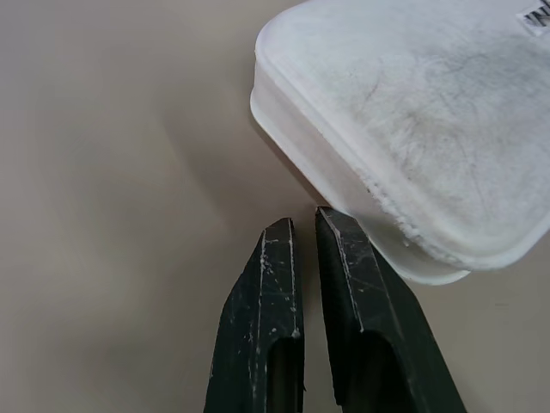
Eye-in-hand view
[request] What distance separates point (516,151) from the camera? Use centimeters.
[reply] Roughly 8.9 cm from the viewpoint.
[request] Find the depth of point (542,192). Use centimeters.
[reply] It's roughly 8.5 cm from the lens.
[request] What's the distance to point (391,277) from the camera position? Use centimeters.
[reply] Maybe 6.5 cm.
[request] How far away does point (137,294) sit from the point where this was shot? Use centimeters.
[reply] Roughly 9.1 cm.
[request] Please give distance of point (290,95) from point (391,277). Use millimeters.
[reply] Roughly 55 mm.
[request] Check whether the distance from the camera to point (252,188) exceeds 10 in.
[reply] No.
